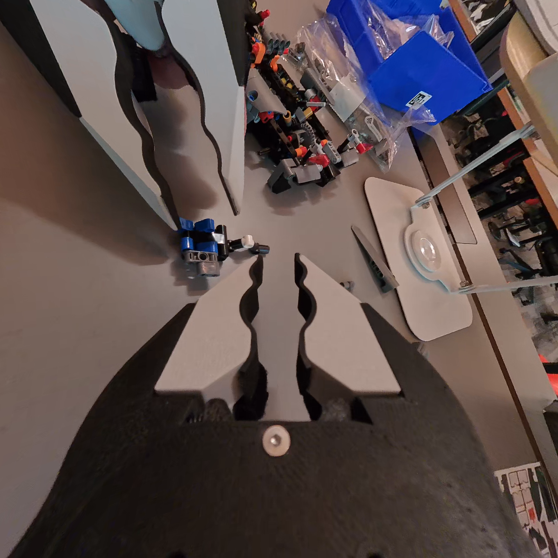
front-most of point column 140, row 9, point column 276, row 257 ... point column 140, row 9
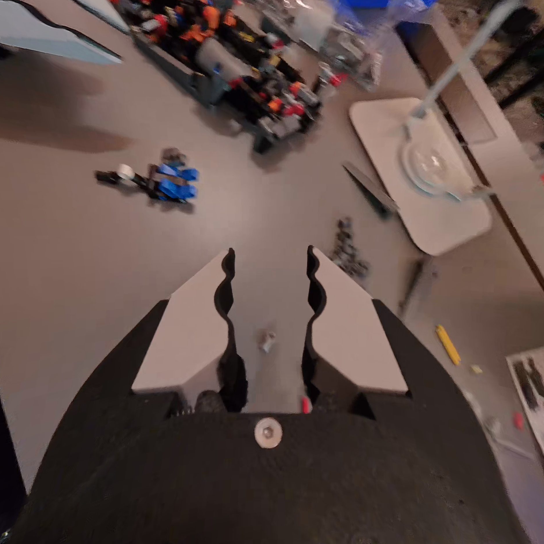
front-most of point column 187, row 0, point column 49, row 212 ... point column 49, row 212
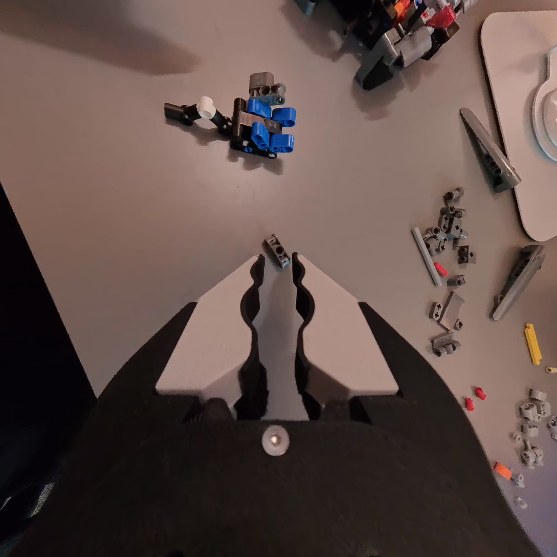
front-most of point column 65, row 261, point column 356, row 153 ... point column 65, row 261
